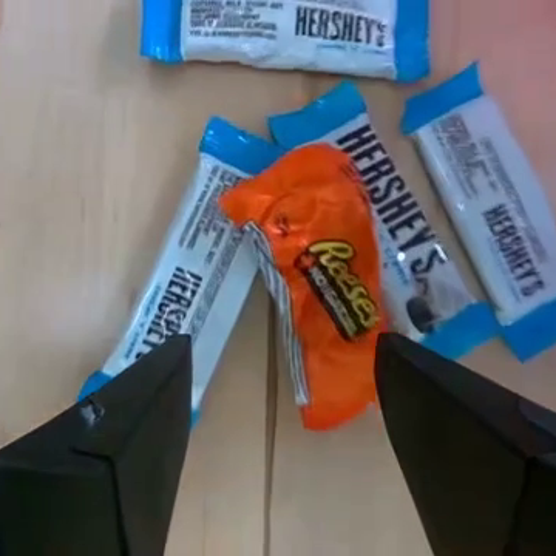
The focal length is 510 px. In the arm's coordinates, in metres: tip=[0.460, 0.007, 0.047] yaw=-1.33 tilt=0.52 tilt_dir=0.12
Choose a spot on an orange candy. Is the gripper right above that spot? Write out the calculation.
Orange candy: at (317, 301)
Spot straight below the gripper: (270, 360)
Gap right in the image ≈ 0.011 m
Gap up in the image ≈ 0.017 m
Image right, in the arm's axes = (cos(yaw), sin(yaw)) = (cos(-1.33), sin(-1.33)) = (0.238, -0.971)
Image up, in the arm's axes = (-sin(yaw), cos(yaw)) = (0.971, 0.238)
Move = gap right × image right + gap up × image up = 0.011 × (0.238, -0.971) + 0.017 × (0.971, 0.238) = (0.019, -0.007) m
Target = tip + move = (0.460, 0.007) + (0.019, -0.007) = (0.479, 0.000) m
Distance to move = √(0.019² + (-0.007)²) = 0.02025 m
Lined up (within 0.02 m)? 0.02025 ≥ 0.02, so no
